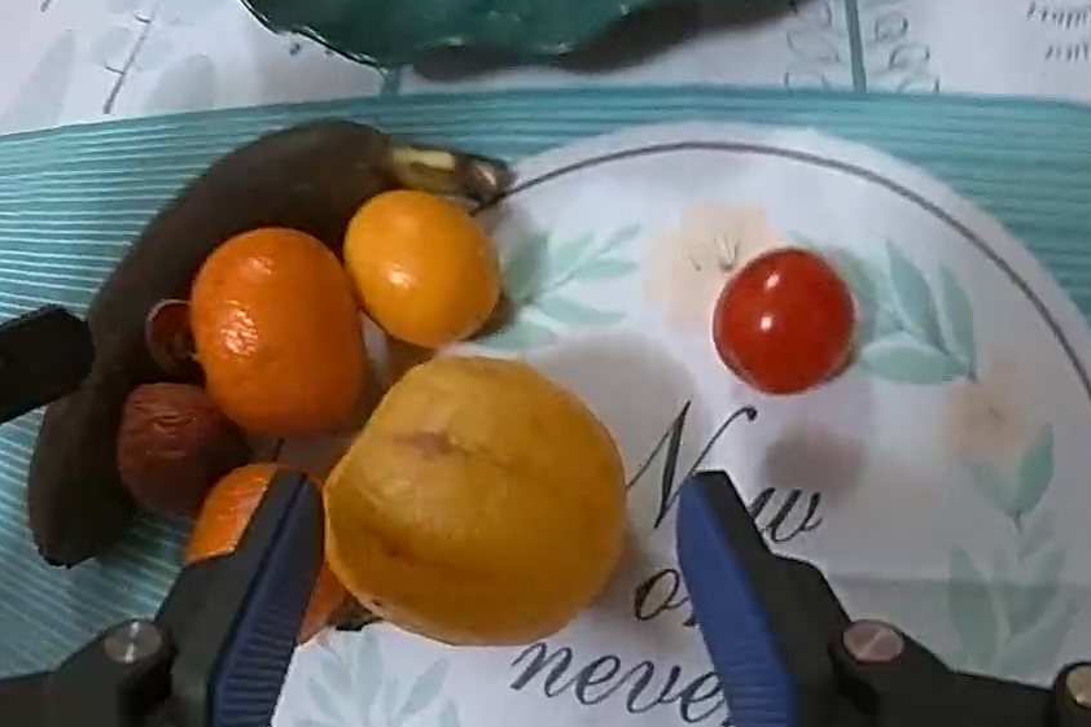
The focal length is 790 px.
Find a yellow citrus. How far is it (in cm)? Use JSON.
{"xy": [477, 503], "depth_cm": 11.4}
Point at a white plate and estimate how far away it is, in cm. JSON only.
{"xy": [950, 534], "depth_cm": 12.9}
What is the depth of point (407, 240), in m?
0.16
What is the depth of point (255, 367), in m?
0.15
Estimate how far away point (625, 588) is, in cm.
14.7
